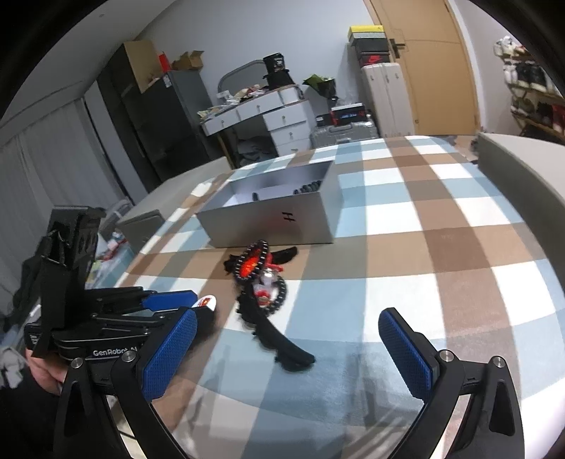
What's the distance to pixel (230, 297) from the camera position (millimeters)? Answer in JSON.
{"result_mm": 226}
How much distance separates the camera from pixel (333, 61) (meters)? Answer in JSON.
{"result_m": 1.440}
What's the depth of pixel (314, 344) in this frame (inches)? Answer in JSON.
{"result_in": 6.1}
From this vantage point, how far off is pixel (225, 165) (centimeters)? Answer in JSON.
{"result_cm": 74.7}
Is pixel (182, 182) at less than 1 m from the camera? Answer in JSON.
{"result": true}
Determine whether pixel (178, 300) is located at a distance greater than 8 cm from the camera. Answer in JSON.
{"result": true}
